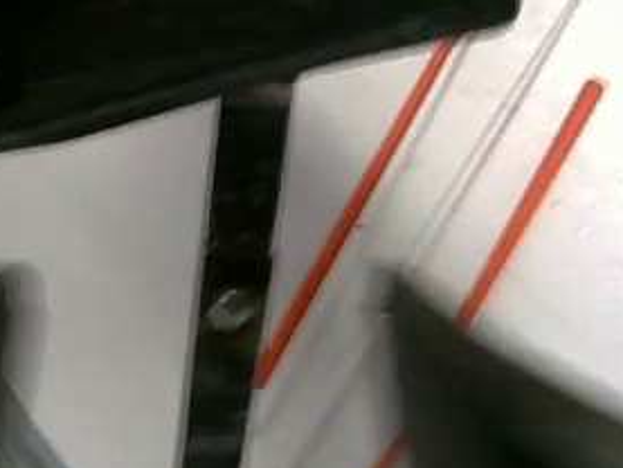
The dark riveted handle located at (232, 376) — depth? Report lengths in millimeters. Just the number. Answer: 157
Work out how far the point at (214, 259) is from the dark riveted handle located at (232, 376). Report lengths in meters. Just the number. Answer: 0.023
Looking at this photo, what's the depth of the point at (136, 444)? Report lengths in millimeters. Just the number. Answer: 387
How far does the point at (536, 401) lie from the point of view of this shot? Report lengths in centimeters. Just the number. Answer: 9.2
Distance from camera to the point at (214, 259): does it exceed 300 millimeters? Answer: Nope
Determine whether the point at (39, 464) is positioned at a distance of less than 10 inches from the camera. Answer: Nope
